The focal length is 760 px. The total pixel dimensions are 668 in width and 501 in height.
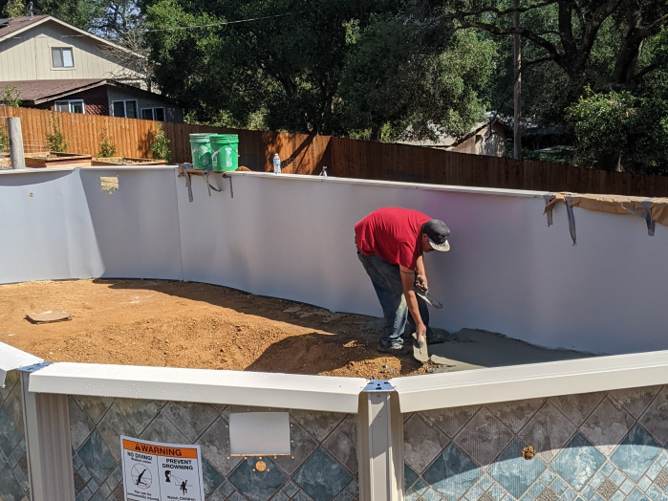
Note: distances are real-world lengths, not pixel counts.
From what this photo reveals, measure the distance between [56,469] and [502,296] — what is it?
596 centimetres

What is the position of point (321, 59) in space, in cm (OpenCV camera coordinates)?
(-41, -627, 2491)

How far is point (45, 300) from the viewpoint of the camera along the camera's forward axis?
36.3 feet

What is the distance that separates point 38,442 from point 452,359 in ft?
17.5

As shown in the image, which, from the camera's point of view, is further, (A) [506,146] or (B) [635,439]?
(A) [506,146]

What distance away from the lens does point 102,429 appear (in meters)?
2.88

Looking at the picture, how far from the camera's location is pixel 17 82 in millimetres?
35985

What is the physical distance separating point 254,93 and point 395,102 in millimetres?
8274

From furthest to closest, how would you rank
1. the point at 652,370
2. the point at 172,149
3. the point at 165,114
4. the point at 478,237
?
the point at 165,114 → the point at 172,149 → the point at 478,237 → the point at 652,370

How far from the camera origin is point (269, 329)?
356 inches

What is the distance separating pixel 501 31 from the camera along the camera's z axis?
19.9 metres

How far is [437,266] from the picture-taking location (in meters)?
8.57

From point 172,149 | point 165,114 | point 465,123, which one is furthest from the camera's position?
point 165,114

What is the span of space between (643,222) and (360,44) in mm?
15210

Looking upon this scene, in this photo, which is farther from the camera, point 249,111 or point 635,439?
point 249,111

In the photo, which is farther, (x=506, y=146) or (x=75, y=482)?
(x=506, y=146)

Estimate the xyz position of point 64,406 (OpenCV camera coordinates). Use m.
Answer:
(-1.03, 0.60, 2.89)

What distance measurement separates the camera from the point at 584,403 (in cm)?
267

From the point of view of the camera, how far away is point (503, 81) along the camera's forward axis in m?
36.6

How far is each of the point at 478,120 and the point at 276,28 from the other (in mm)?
7770

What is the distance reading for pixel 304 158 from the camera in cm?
2433

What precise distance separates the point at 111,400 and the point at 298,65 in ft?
75.3

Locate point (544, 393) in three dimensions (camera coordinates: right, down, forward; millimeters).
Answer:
(720, 489, 2590)
